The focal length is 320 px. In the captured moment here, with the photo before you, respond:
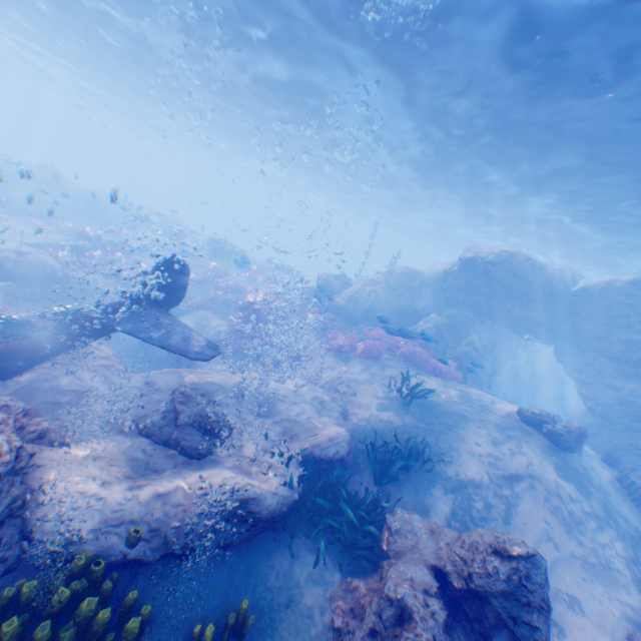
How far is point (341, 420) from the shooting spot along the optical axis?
32.7ft

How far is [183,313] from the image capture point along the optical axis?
693 inches

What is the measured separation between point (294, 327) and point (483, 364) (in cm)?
1067

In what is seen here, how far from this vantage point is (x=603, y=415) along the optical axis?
14.7 m

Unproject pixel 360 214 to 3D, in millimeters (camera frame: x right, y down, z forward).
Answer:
(6176, -16495, 50031)

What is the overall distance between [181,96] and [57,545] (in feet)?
106

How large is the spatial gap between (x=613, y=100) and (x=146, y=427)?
1581 cm

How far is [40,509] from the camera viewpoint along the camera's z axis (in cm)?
428

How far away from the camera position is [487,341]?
698 inches

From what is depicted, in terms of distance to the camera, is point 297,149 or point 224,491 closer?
point 224,491

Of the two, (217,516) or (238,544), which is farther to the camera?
(238,544)

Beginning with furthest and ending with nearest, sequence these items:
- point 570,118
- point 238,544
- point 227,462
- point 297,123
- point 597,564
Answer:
point 297,123 > point 570,118 > point 597,564 > point 227,462 > point 238,544

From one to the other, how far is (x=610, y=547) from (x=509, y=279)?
1154 cm

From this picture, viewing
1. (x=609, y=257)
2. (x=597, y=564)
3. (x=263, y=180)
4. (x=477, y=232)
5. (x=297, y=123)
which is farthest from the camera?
(x=263, y=180)

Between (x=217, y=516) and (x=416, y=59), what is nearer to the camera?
(x=217, y=516)

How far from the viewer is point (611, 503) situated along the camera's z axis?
9375 millimetres

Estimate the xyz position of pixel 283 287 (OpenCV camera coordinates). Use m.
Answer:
(-2.50, -2.22, 21.91)

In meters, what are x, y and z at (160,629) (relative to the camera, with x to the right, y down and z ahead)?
(-2.01, 3.89, 4.03)

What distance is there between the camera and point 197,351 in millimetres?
7449

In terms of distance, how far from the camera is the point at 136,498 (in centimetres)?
478

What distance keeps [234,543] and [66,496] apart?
2.65 metres

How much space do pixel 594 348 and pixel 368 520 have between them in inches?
626

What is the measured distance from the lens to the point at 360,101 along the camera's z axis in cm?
1614
